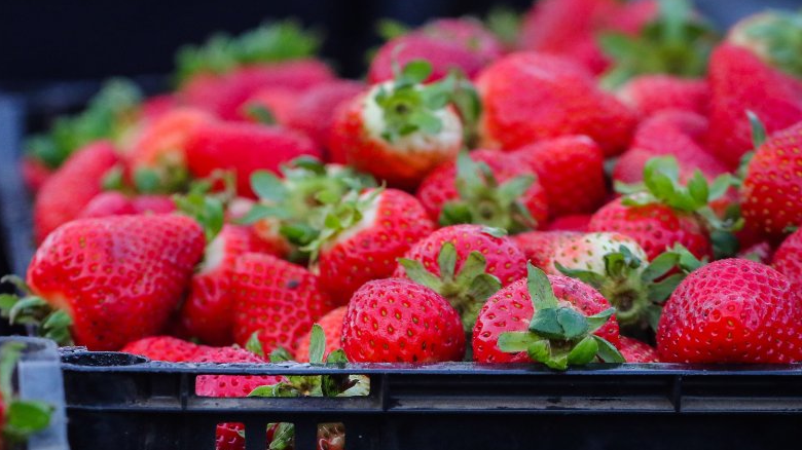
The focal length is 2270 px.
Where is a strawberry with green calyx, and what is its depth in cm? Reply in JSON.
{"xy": [107, 279], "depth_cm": 55.3}
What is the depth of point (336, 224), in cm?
56.9
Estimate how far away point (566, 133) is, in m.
0.627
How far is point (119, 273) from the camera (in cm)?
55.4
